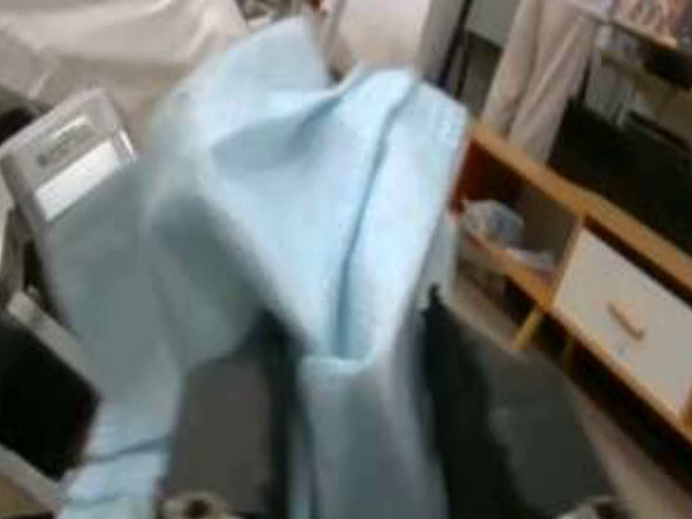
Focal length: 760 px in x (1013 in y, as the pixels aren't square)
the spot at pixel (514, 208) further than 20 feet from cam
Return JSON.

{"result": false}

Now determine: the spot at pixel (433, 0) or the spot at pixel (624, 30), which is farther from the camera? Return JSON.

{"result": "spot at pixel (433, 0)"}

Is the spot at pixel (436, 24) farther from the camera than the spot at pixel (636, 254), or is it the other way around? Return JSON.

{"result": "spot at pixel (436, 24)"}

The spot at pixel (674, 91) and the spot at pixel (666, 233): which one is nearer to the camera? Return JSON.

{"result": "spot at pixel (666, 233)"}

